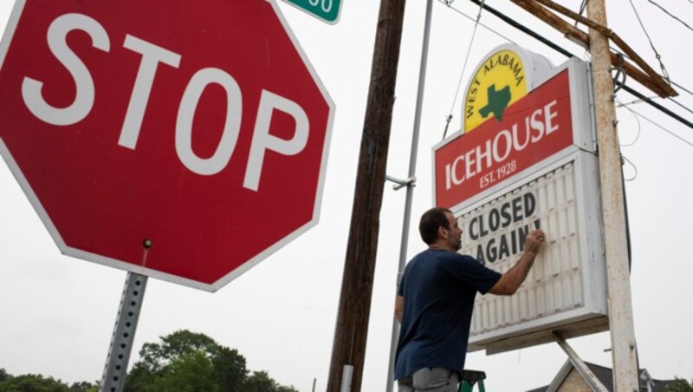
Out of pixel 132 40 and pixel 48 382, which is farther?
pixel 48 382

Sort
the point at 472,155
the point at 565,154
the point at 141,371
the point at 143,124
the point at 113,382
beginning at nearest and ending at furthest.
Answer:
the point at 113,382 → the point at 143,124 → the point at 565,154 → the point at 472,155 → the point at 141,371

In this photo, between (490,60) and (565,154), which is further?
(490,60)

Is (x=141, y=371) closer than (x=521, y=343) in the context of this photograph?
No

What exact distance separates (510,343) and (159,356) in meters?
70.7

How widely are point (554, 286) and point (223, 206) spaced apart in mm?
3231

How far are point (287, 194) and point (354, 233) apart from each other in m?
2.30

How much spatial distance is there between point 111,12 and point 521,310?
150 inches

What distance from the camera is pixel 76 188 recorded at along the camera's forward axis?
179 cm

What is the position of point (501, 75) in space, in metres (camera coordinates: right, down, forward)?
(1.47, -1.14, 6.02)

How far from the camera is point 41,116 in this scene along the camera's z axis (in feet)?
5.81

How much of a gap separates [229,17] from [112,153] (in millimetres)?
748

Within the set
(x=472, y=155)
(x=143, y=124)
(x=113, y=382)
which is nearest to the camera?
(x=113, y=382)

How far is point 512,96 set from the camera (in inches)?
224

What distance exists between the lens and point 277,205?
2.18 m

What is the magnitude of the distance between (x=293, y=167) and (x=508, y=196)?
11.2 feet

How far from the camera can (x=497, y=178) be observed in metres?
5.49

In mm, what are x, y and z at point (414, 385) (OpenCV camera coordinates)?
(412, 1147, 3848)

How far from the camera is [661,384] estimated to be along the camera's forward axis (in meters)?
32.9

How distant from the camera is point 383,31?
17.2ft

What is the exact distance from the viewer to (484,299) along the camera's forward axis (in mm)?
5352

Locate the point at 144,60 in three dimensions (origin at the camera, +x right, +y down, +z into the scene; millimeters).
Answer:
(-650, -436, 2041)

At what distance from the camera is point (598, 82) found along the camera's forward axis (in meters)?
5.40
